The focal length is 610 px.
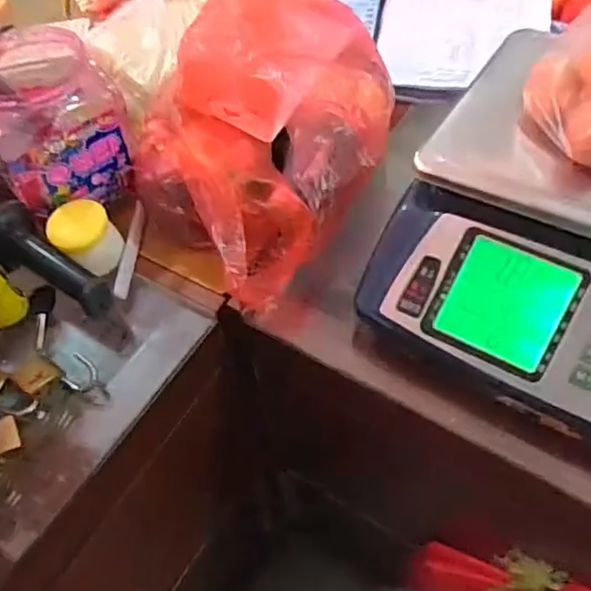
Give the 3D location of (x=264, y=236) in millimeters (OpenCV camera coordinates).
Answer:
(-30, -57, 584)

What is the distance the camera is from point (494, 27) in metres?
0.800

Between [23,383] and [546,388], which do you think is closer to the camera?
[546,388]

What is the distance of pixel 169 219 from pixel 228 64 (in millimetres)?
169

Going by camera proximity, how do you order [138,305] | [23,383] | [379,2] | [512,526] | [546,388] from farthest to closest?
1. [512,526]
2. [379,2]
3. [138,305]
4. [23,383]
5. [546,388]

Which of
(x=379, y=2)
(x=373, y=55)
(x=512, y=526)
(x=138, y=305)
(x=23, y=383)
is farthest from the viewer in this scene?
(x=512, y=526)

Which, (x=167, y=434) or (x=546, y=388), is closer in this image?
(x=546, y=388)

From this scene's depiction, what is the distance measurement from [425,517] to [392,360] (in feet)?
1.831

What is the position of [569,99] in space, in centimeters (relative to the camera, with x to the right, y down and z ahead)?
(21.3, -15.2, 48.6)

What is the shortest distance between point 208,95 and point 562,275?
37.3 cm

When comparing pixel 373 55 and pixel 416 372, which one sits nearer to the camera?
pixel 416 372

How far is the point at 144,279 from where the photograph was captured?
1.959ft

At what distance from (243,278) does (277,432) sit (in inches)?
21.27

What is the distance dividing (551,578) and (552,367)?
0.264 m

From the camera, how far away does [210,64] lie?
61.4cm

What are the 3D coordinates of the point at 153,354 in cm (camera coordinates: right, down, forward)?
(-13.6, 5.6, 57.2)

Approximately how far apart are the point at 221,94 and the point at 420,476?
27.92 inches

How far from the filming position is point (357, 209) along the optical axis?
2.363 feet

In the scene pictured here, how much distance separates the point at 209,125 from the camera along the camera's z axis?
0.608 metres

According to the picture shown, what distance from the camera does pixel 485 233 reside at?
1.682 ft

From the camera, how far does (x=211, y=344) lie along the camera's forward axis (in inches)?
23.48

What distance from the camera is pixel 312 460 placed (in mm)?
1060

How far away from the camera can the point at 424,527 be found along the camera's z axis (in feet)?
3.339
